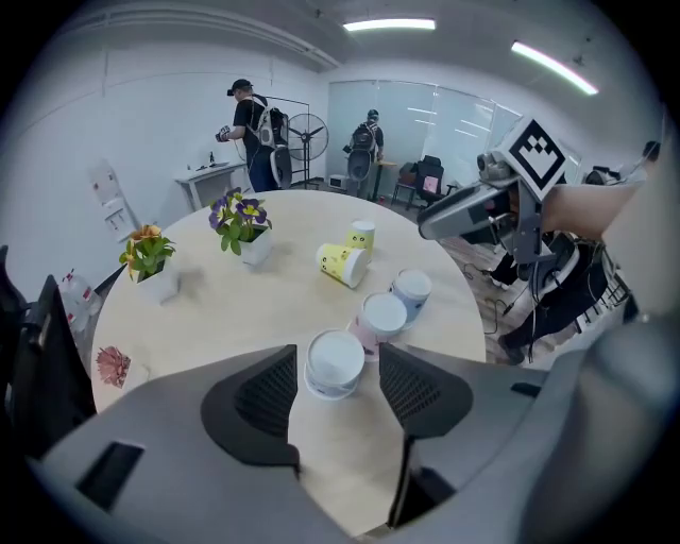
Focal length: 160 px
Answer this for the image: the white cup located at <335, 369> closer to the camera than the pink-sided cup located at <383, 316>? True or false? True
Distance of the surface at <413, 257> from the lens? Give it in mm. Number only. 390
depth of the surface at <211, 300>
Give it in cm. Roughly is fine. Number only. 25
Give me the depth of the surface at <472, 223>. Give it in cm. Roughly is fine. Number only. 14
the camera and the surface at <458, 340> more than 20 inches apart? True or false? False
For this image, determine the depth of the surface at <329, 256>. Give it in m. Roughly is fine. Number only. 0.29
